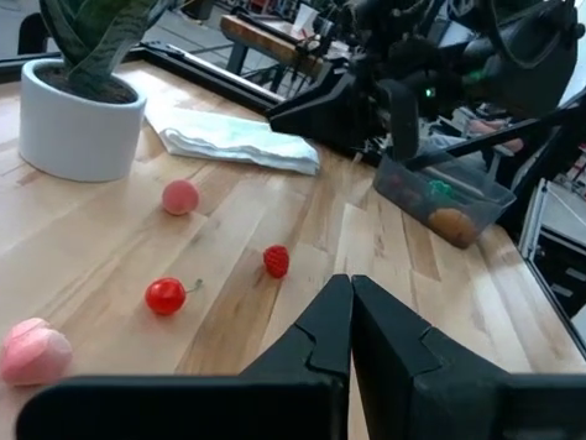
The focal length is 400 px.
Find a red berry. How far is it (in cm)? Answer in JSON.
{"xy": [275, 255], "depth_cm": 35.2}
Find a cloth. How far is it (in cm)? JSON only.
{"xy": [203, 135], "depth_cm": 50.6}
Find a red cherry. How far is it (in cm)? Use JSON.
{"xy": [165, 296], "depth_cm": 26.2}
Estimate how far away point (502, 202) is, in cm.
61.8
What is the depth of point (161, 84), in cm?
64.6
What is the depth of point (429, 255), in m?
0.526
